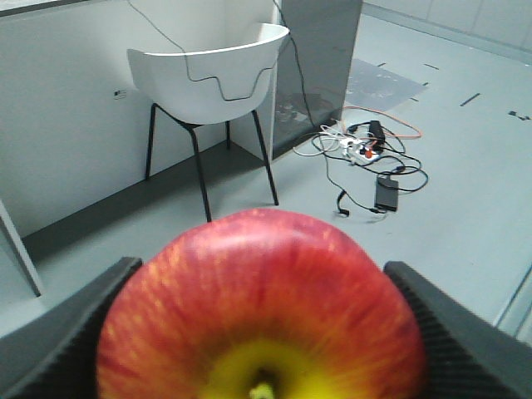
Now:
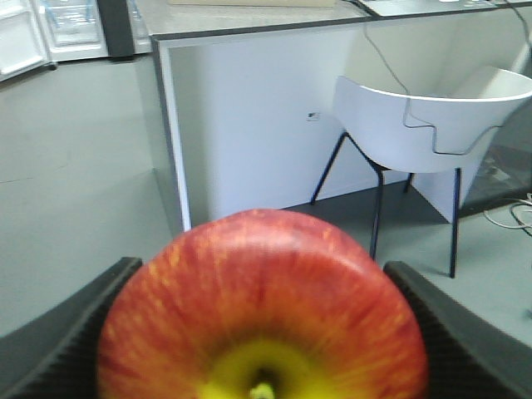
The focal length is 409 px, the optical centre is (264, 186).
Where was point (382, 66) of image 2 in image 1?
[169, 36]
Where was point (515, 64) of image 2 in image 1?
[273, 18]
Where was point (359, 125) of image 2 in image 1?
[158, 91]
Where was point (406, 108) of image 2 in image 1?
[186, 65]
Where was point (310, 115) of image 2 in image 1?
[116, 93]
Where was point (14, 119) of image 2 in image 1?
out of view
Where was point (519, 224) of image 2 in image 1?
[320, 151]
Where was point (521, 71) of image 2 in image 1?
[279, 23]
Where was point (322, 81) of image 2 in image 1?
[115, 58]
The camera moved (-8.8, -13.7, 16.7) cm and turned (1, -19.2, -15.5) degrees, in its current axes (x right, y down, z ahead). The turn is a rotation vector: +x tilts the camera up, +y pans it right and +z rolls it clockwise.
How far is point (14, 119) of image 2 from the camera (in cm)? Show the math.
Same point in image 1: out of view, so can't triangulate
Depth by eye ~ 234.6 cm
